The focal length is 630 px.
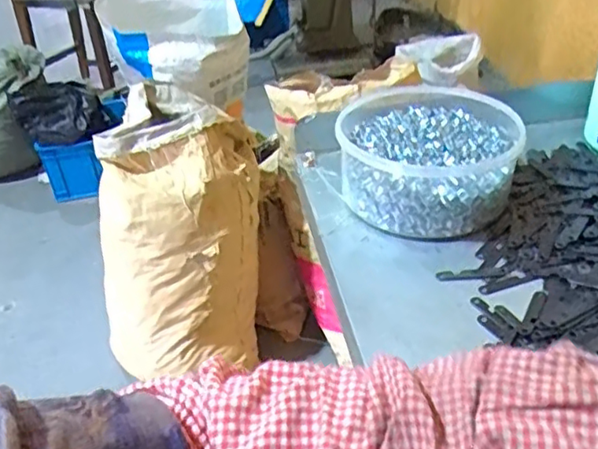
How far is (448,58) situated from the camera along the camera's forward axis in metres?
2.26

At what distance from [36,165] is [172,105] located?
40.66 inches

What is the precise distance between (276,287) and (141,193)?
1.820 feet

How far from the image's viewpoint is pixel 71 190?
7.318 feet

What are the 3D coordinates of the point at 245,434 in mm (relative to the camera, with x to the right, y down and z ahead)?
(-23, 90, 270)

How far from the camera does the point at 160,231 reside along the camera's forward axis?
1209 mm

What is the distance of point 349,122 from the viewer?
21.64 inches

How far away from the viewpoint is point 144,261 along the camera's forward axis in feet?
4.00

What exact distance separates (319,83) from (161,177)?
58.6 cm

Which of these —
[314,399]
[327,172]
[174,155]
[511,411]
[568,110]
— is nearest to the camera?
[511,411]

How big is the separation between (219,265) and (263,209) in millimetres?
347

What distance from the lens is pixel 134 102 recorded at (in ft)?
4.43

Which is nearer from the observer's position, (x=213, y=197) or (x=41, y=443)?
(x=41, y=443)

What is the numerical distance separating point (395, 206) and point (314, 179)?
0.11 meters

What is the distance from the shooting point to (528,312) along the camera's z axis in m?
0.42

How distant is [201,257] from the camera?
1249mm

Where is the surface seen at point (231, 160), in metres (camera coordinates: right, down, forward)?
(-0.136, -0.130, 1.278)

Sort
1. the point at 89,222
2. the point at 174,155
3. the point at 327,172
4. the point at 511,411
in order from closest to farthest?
the point at 511,411
the point at 327,172
the point at 174,155
the point at 89,222

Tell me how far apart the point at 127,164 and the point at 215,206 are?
0.622ft

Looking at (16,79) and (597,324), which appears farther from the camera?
(16,79)

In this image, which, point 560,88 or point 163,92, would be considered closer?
point 560,88

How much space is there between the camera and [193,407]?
286 millimetres

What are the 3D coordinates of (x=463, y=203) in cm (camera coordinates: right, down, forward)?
(12.6, -1.6, 48.5)
